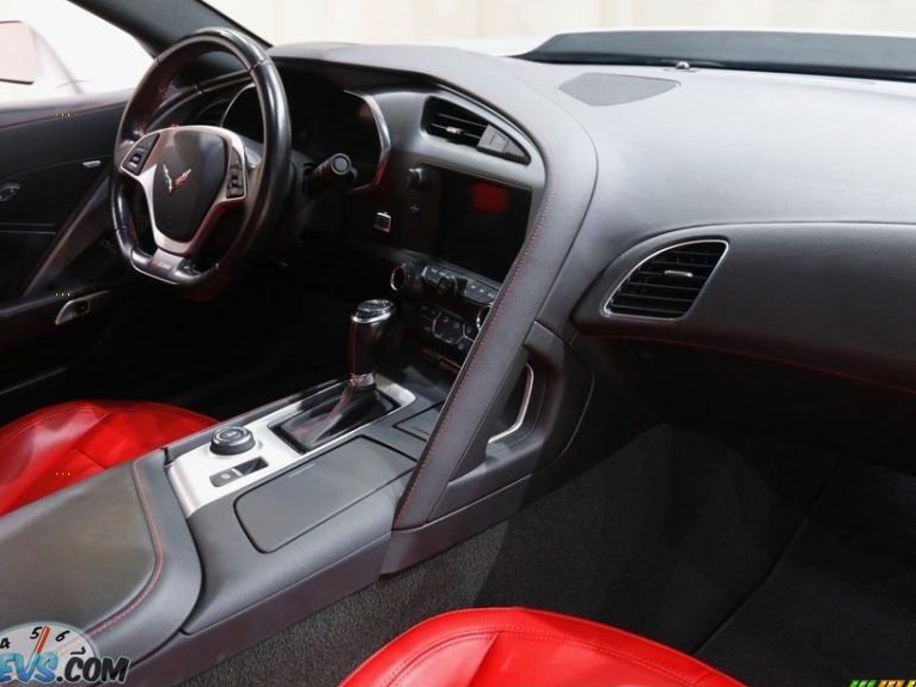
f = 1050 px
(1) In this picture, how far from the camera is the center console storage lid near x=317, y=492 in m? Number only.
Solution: 0.957
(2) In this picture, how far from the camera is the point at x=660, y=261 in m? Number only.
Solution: 0.976
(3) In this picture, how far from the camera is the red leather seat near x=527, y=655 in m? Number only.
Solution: 0.889
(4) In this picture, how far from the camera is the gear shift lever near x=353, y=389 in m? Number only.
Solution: 1.137
